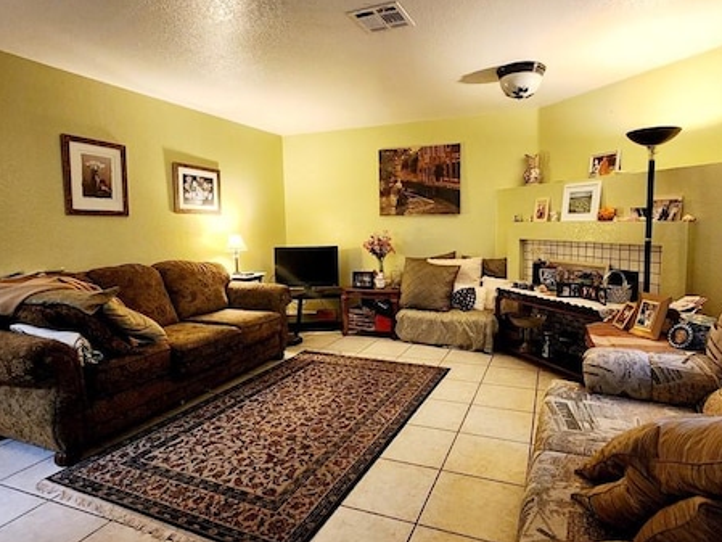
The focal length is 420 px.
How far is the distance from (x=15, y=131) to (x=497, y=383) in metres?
3.72

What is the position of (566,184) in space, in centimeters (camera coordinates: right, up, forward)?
(186, 78, 357)

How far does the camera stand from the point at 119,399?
2.56m

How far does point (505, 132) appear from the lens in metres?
4.22

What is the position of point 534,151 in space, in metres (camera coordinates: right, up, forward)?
(1.80, 1.22, 4.11)

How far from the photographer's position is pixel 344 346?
4.30 meters

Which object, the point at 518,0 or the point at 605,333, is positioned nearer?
the point at 518,0

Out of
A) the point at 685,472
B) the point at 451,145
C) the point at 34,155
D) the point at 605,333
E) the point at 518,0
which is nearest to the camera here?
the point at 685,472

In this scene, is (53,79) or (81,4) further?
(53,79)

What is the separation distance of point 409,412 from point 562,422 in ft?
4.02

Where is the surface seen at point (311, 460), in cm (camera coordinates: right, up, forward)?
(-24, -98, 221)

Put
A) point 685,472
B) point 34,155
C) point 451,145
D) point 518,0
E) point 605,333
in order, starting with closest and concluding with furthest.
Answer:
point 685,472
point 518,0
point 605,333
point 34,155
point 451,145

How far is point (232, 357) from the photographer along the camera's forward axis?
333cm

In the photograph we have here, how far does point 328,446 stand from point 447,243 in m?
2.93

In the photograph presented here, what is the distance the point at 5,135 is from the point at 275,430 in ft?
8.20

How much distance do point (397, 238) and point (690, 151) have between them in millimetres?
2913

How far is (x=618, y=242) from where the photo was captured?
305 centimetres

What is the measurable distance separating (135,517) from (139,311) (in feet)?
5.66

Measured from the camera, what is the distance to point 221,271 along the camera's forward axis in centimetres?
413

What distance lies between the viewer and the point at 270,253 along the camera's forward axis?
527cm

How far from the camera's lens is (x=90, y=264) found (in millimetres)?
3327

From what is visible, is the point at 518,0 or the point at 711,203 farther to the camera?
the point at 711,203

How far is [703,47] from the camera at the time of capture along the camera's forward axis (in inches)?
101
